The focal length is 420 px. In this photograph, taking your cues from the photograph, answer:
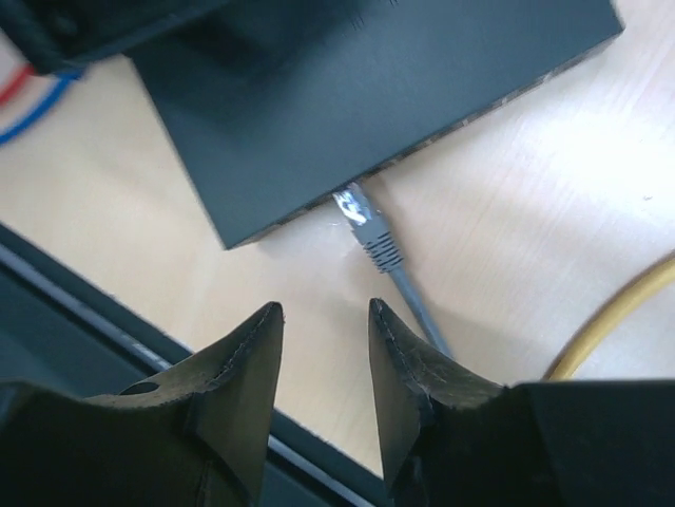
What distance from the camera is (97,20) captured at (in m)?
0.12

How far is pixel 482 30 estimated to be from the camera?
5.41 inches

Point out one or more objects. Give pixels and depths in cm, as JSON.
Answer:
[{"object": "smooth wood table", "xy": [548, 180], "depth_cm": 16.1}]

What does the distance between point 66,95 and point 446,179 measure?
0.690ft

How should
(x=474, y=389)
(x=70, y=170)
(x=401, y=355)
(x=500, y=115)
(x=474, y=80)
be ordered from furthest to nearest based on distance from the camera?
(x=70, y=170) → (x=500, y=115) → (x=474, y=80) → (x=401, y=355) → (x=474, y=389)

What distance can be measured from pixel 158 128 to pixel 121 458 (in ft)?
0.66

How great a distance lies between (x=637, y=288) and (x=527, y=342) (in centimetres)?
4.5

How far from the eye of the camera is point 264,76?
162mm

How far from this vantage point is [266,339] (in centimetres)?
11.7

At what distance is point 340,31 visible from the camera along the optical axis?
0.15m

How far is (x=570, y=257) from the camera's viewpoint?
0.536 feet

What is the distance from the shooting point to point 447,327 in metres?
0.18

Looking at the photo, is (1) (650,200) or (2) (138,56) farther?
(2) (138,56)

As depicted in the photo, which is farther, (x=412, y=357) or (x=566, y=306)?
(x=566, y=306)

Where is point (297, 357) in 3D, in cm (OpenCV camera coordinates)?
(-2.1, 5.1, 21.0)

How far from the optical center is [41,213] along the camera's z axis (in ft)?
0.81

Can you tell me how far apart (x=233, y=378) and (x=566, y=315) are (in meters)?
0.14

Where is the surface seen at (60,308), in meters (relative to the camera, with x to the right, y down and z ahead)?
(-0.174, 0.033, 0.258)
